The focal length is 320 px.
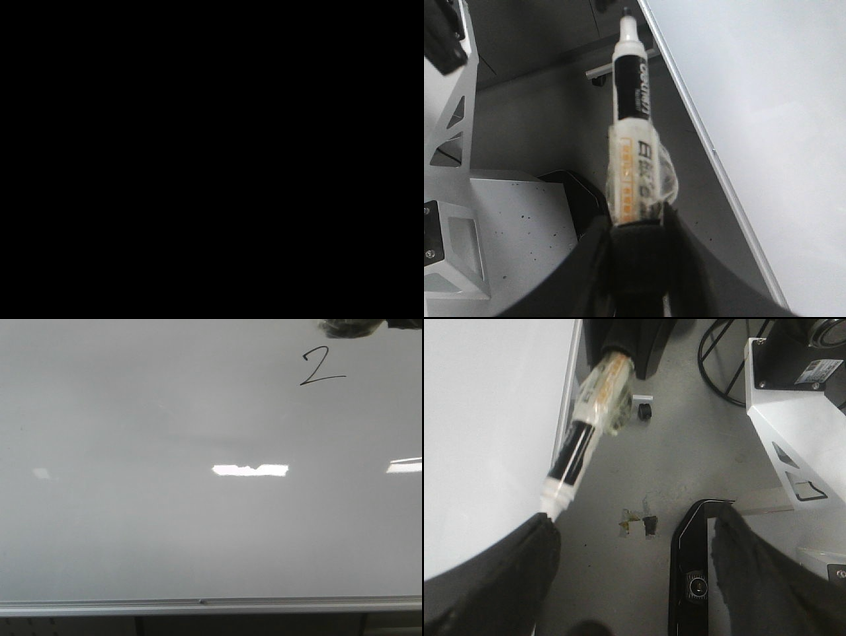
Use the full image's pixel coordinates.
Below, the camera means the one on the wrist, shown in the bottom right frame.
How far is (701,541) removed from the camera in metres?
0.969

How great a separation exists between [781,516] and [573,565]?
70.4 centimetres

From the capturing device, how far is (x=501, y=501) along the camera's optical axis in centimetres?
40.4

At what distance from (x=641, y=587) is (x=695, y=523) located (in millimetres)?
281

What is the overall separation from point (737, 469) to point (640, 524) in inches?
16.38

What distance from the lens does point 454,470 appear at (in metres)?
0.358

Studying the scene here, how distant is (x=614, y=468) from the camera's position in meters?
1.206

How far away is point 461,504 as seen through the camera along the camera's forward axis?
0.360m

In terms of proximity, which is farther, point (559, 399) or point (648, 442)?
point (648, 442)

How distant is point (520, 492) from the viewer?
0.430m

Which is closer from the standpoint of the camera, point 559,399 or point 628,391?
point 628,391

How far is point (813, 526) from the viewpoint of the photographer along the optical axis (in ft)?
1.813

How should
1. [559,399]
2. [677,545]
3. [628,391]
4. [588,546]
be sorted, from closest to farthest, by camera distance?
[628,391], [559,399], [677,545], [588,546]

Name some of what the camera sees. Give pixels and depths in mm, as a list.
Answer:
- taped marker (585,438): 141 mm

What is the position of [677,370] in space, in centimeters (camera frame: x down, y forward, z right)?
(-38.8, 136.8, 18.0)

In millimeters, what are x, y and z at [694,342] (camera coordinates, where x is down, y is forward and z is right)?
(-526, 1421, 258)

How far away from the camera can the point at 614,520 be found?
3.734ft

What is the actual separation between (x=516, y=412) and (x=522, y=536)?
376 millimetres
